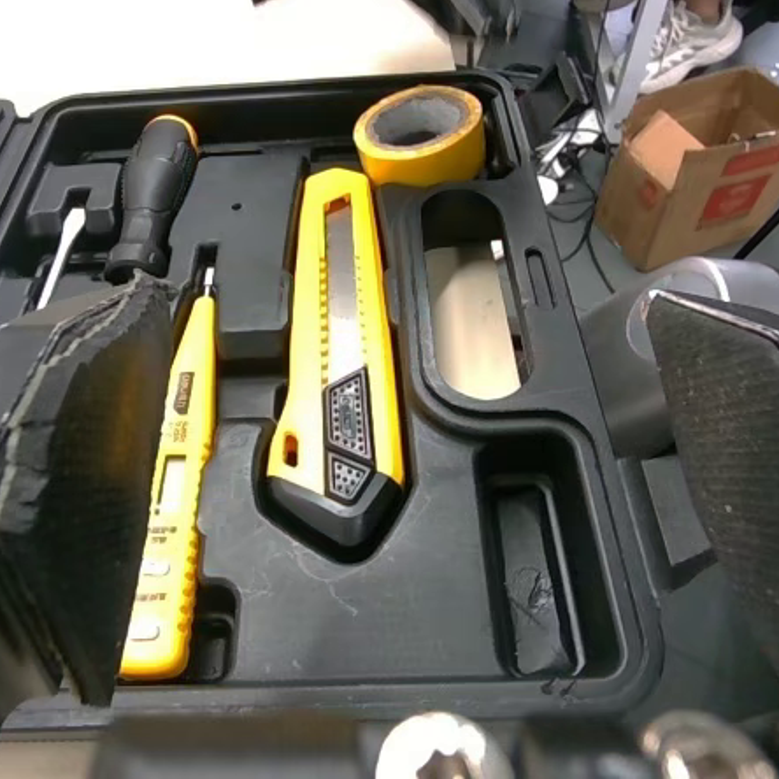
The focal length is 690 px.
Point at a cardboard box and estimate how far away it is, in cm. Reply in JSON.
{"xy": [711, 157], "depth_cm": 119.4}
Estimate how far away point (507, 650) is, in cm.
15.1
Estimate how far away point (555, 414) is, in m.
0.17
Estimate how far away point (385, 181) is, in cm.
24.1
